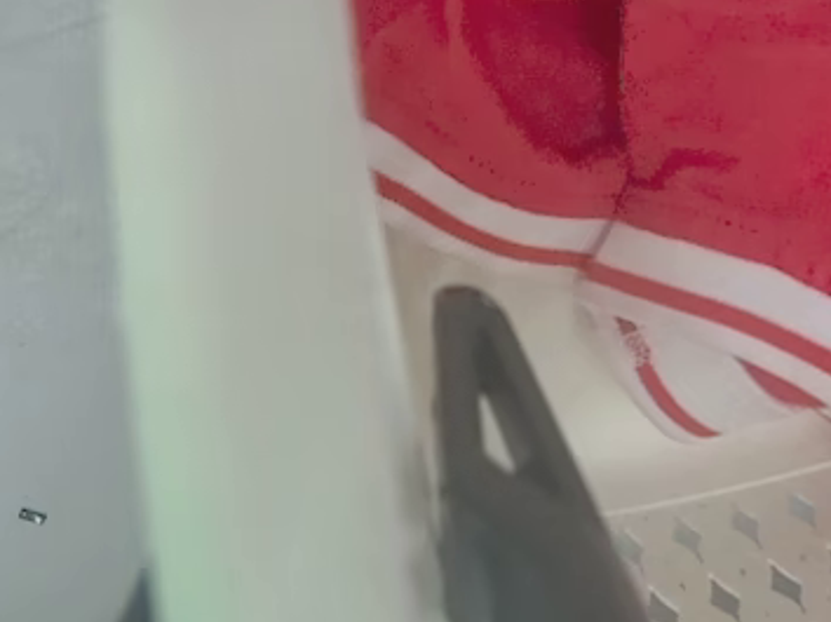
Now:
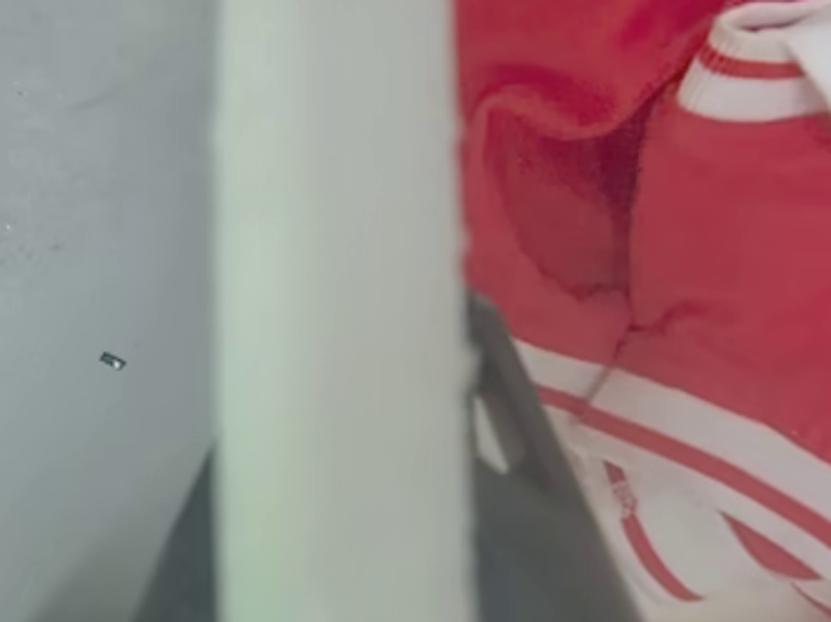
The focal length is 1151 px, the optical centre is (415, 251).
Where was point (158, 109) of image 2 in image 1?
[46, 253]
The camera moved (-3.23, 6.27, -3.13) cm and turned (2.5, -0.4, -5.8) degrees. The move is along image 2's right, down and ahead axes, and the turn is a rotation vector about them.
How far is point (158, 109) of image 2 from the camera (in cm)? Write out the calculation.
In image 1: (46, 253)
Lens distortion: small
Without the rotation = (46, 253) rotated by (-2.5, 0.4, 5.8) degrees = (54, 266)
Shift in y = 266 - 109 = 157 px
Pixels from centre = 266 - 251 = 15 px
Depth = (focal length × move down - pixels from centre × move ahead) / shift = (1151 × 6.27 - 15 × (-3.13)) / 157 = (7216.77 - (-46.95)) / 157 = 7263.72 / 157 = 46.3 cm
